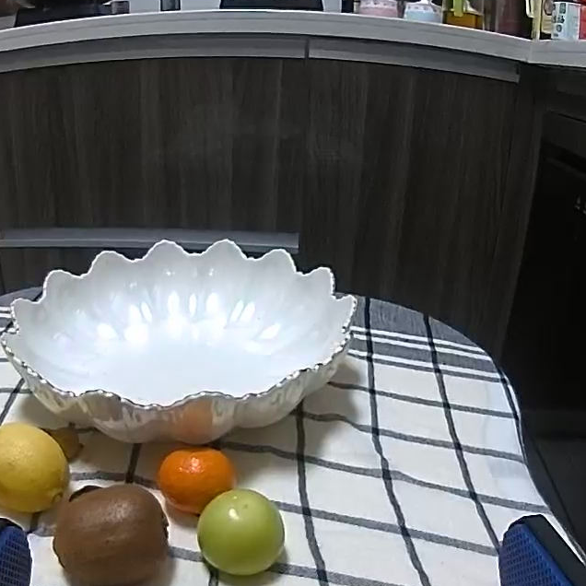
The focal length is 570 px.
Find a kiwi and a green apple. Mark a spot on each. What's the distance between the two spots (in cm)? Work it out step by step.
Kiwi: pixel (110, 537), depth ~ 26.9 cm
Green apple: pixel (238, 533), depth ~ 28.6 cm
Difference in the image plane ~ 6.4 cm
Depth difference = 28.6 - 26.9 = 1.7 cm
Distance = sqrt(difference in the image plane**2 + depth difference**2) = sqrt(6.4**2 + 1.7**2) = 6.6 cm
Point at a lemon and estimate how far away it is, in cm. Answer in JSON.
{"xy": [17, 462], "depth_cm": 31.2}
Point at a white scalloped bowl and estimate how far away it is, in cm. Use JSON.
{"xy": [181, 346], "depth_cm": 53.0}
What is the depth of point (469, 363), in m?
0.513
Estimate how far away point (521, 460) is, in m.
0.391
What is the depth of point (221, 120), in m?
0.914
